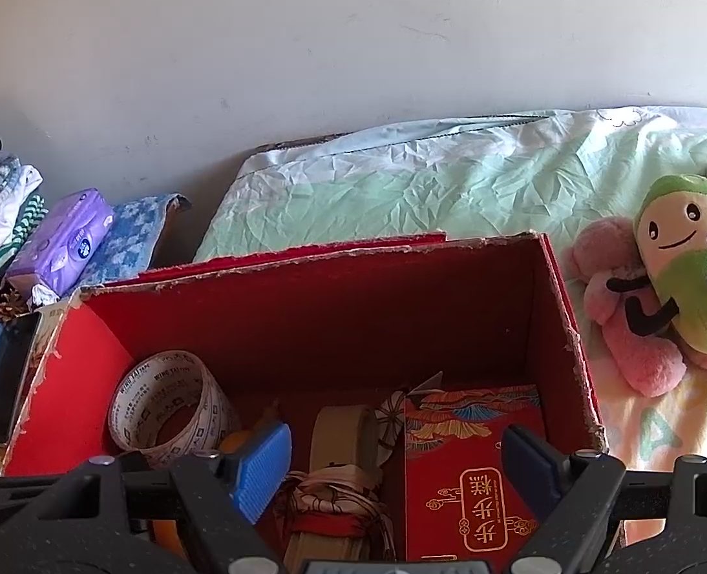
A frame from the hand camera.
How much distance separates the camera from point (407, 374)?
[A] 641 mm
[B] 161 mm
[C] 321 mm
Answer: C
Need to know the nearer one: point (415, 189) or point (134, 227).
[A] point (415, 189)
[B] point (134, 227)
Answer: A
What is the true 3D distance from point (415, 189) to point (407, 374)?
[A] 143 mm
[B] 246 mm
Answer: B
What's the 3D distance point (286, 363) to point (507, 93)?
[A] 137 mm
[B] 835 mm
[C] 251 mm
[D] 457 mm
Answer: D
Give me the direct distance from point (33, 392) to point (480, 363).
[A] 281 mm
[B] 141 mm
Answer: A
Point (480, 363) — depth?
[A] 308 mm
[B] 175 mm
Answer: A
How far into the scene is point (286, 363), counting from the camera?
[A] 322 mm
[B] 168 mm
Answer: A
Compared with point (507, 93), is point (33, 392) closer to the camera?
[A] No
[B] Yes
Answer: B
